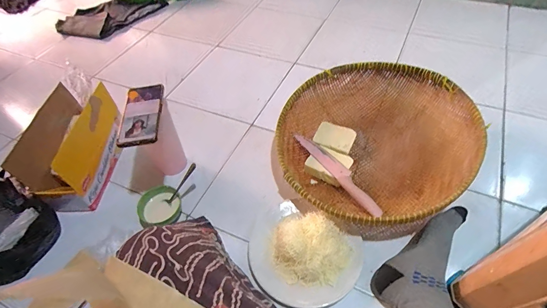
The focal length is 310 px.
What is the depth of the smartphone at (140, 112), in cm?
63.8
